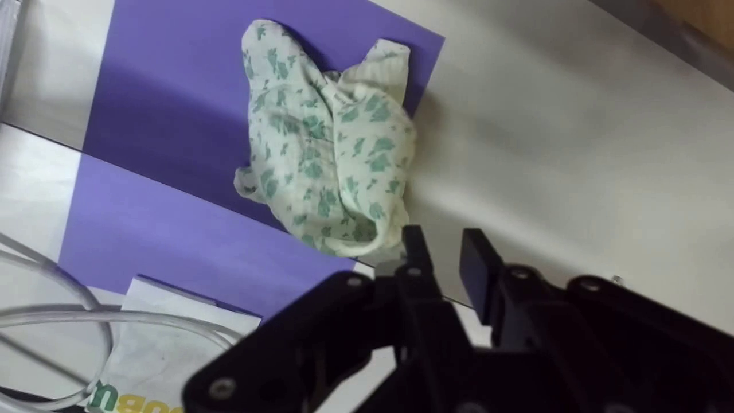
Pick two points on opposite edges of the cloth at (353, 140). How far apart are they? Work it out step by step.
Actual size ≈ 13.4 cm
Endpoints: (249, 135), (414, 144)
Apparent size = √((414 - 249)² + (144 - 135)²) = 165 px
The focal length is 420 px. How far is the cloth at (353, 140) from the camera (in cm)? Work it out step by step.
Depth = focal length × actual size / apparent size = 420 × 13.4 / 165 = 34.1 cm
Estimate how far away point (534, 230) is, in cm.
44.6
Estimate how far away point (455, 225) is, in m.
0.431
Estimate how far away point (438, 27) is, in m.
0.369
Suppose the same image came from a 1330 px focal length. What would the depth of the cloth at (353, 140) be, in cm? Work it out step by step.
Depth = focal length × actual size / apparent size = 1330 × 13.4 / 165 = 108.0 cm
